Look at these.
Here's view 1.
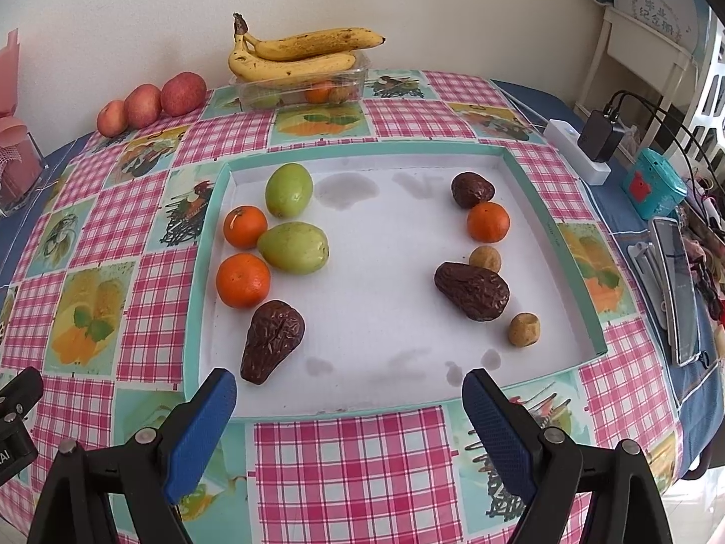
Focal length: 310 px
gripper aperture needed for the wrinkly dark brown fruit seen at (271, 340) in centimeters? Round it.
3
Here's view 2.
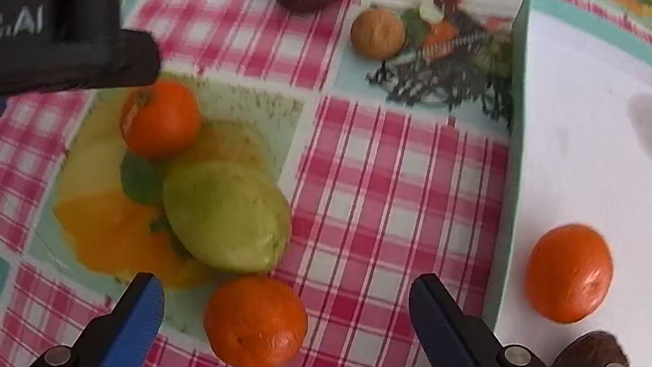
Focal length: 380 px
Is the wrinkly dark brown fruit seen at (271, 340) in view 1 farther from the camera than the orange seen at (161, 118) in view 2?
yes
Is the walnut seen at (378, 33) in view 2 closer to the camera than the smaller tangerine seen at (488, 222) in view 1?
yes
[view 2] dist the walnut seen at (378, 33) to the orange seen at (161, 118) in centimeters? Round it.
10
